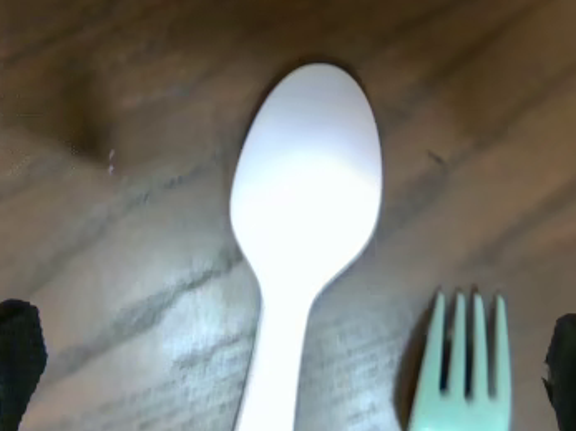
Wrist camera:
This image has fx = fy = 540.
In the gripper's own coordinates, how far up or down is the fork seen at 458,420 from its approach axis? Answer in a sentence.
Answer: Move 45 mm down.
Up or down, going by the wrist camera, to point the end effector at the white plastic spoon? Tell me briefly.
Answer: Up in the wrist-cam view.
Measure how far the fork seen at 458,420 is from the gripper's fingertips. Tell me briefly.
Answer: Around 65 mm, I'd say.
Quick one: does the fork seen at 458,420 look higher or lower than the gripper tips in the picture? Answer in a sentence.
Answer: In the picture, the fork seen at 458,420 appears lower than the gripper tips.
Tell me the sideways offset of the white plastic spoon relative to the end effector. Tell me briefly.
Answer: About 3 mm right.
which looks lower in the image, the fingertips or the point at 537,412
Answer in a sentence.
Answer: In the image, the point at 537,412 appears lower than the fingertips.
